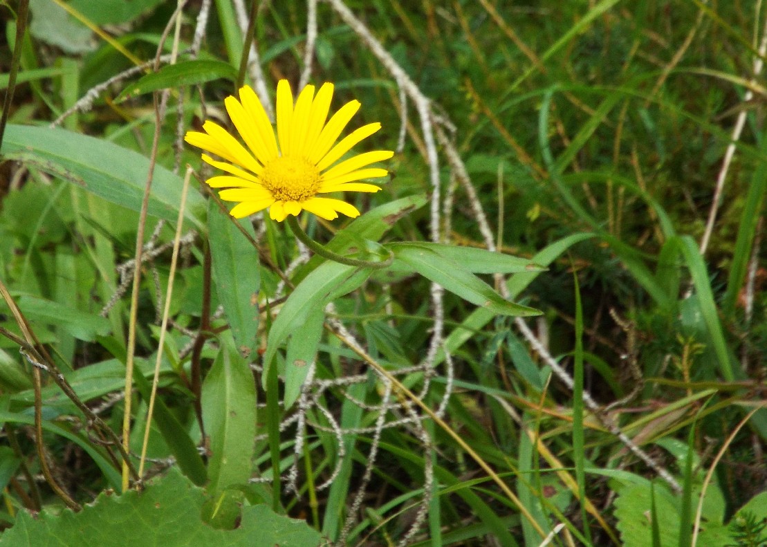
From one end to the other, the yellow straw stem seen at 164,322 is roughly 8 centimetres.
